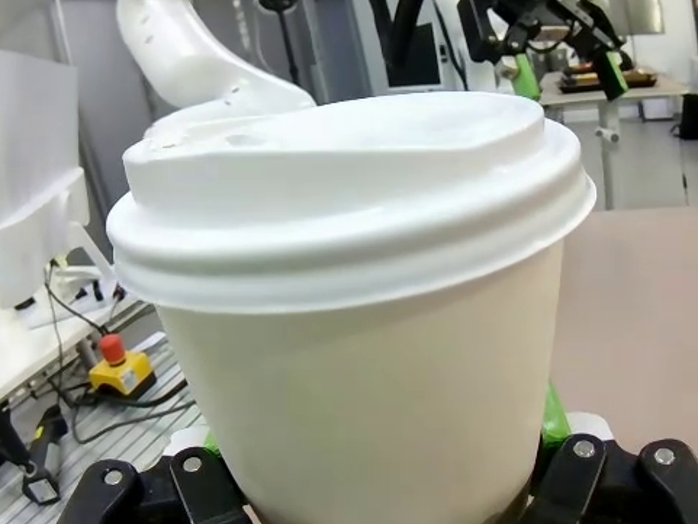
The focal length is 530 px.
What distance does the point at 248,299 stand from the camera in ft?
0.22

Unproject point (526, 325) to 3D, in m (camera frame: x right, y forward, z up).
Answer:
(0.028, 0.079, -0.010)

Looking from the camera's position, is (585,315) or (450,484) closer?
(450,484)

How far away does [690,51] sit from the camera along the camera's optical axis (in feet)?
15.56

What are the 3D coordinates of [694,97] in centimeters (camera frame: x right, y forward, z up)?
(318.0, 397.0, 148.1)

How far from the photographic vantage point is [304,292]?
65mm

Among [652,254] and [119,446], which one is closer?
[652,254]

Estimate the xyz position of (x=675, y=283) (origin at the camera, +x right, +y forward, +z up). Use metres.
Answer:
(0.343, 0.483, -0.026)

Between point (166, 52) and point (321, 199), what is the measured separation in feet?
2.19

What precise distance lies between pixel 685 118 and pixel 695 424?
492.5 centimetres

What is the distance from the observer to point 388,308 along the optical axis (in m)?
0.07

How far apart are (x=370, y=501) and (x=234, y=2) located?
164.41 inches

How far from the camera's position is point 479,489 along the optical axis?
0.298 ft

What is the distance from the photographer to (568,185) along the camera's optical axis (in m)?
0.07

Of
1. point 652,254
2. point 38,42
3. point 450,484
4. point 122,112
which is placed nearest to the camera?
point 450,484

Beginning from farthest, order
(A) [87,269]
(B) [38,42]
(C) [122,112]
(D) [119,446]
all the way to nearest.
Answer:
(C) [122,112] → (B) [38,42] → (A) [87,269] → (D) [119,446]

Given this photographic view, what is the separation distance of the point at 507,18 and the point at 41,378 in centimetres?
82.0

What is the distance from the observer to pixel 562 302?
51.4 cm

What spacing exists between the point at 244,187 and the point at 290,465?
47 mm

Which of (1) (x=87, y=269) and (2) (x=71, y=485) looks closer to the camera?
(2) (x=71, y=485)

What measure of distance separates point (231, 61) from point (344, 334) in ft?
2.15

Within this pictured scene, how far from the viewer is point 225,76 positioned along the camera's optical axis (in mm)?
643

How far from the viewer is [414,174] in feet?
0.21
